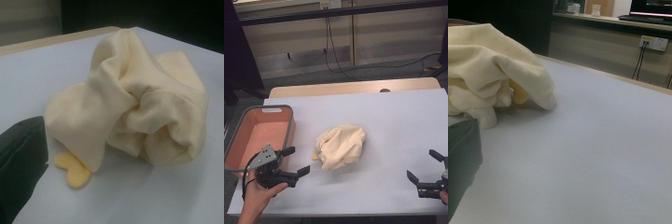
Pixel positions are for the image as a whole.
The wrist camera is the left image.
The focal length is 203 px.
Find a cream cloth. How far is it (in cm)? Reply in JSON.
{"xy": [130, 100], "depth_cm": 16.1}
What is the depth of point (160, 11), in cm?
111.0
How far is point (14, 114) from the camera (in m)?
0.26
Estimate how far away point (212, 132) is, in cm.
28.5
